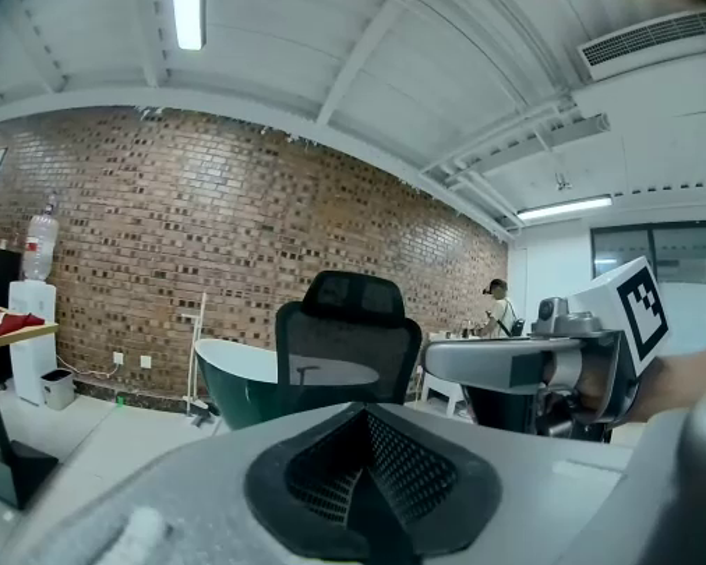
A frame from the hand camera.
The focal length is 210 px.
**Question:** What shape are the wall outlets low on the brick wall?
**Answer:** square

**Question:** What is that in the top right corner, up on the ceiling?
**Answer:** an air conditioning vent

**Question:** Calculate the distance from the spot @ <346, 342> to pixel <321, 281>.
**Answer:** About 22.5 centimetres

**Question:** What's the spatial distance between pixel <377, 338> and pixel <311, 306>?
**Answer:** About 25.2 centimetres

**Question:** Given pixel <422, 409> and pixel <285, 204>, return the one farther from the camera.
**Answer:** Pixel <422, 409>

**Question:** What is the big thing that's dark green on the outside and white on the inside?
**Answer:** a bathtub

